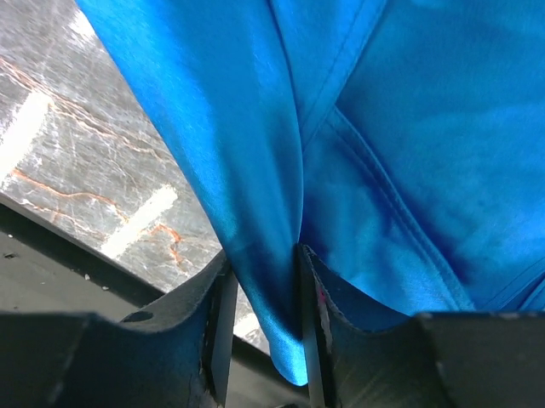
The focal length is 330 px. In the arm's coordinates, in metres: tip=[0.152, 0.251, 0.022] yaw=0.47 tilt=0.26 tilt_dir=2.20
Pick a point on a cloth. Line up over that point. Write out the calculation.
Cloth: at (368, 132)
Going straight down, the gripper lands at: (266, 251)
Error right in the picture: about 0.039 m
Error up in the picture: about 0.053 m
Picture right, in the arm's axes = (cos(yaw), sin(yaw)) = (cos(0.47), sin(0.47)) = (0.892, 0.453)
Picture up, in the arm's axes = (-sin(yaw), cos(yaw)) = (-0.453, 0.892)
Move = error right * picture right + error up * picture up = 0.039 * (0.892, 0.453) + 0.053 * (-0.453, 0.892) = (0.011, 0.065) m
Target = tip + move = (0.152, 0.251) + (0.011, 0.065) = (0.163, 0.316) m
Length of the move = sqrt(0.011^2 + 0.065^2) = 0.066 m
Lined up to begin with (within 0.02 m)? 0.066 >= 0.02, so no
